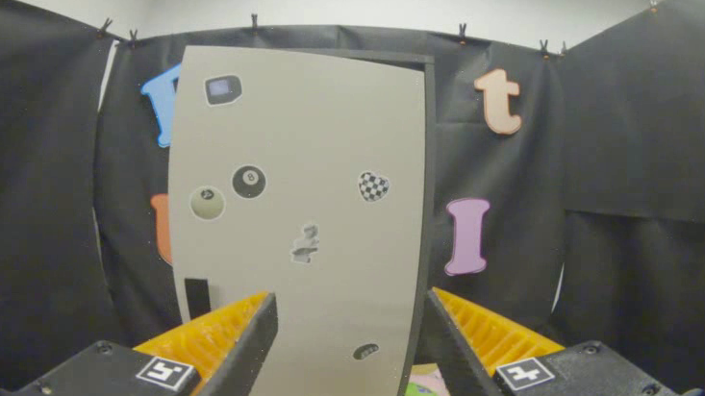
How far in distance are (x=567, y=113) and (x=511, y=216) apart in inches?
21.20

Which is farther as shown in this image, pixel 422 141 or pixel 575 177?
pixel 575 177

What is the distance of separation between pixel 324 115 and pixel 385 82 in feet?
0.35

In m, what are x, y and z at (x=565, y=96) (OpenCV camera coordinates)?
(0.869, -0.445, 0.967)

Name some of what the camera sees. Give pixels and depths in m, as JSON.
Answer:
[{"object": "shoe cabinet", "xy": [413, 208], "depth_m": 0.435}]

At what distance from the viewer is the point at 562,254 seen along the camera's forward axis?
99.9cm

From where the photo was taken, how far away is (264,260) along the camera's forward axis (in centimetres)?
38.6

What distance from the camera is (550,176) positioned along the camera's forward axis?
988mm

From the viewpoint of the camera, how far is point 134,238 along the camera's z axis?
921mm

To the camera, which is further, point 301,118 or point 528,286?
point 528,286

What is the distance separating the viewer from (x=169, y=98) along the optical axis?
0.91m

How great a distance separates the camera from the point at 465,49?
97.1 cm

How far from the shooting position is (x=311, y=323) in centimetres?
40.7

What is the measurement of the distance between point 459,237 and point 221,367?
1001mm

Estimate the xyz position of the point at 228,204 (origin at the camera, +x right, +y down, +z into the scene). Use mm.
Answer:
(-155, 11, 368)

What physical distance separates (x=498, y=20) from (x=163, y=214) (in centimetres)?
157.6

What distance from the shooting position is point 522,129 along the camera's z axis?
976 mm
